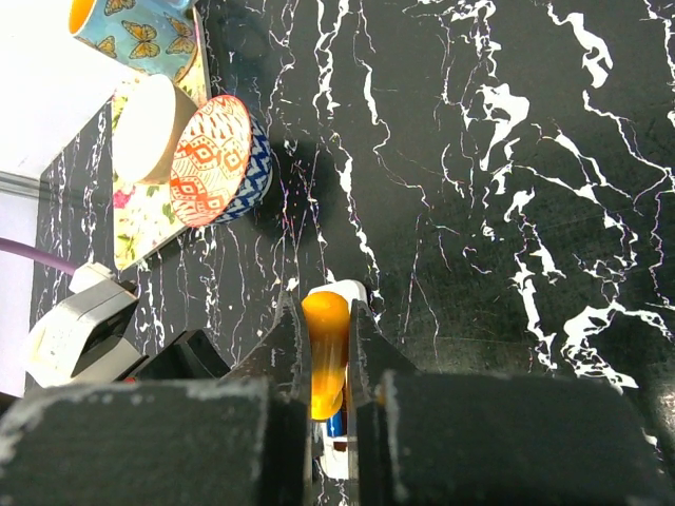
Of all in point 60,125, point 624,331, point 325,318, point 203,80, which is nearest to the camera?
point 325,318

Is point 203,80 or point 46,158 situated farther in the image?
point 46,158

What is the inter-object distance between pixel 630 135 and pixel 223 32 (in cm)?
44.1

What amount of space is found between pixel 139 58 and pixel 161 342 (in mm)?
323

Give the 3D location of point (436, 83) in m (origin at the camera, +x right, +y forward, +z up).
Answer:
(0.067, 0.293, 0.124)

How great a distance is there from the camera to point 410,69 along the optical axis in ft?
1.01

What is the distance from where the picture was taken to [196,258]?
0.44 metres

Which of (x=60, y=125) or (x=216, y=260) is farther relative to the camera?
(x=60, y=125)

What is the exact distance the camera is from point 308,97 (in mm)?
372

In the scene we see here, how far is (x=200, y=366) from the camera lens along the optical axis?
281 mm

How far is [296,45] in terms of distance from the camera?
0.39 metres

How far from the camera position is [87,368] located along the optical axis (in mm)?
234

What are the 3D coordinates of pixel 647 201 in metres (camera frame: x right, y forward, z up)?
(0.154, 0.206, 0.028)

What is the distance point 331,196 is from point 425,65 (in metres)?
0.12

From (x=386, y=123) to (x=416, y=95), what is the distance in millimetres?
29

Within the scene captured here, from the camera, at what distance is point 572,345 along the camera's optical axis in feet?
0.71

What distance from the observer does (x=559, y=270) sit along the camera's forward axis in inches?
8.91

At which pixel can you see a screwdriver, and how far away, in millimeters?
(325,353), 130 millimeters
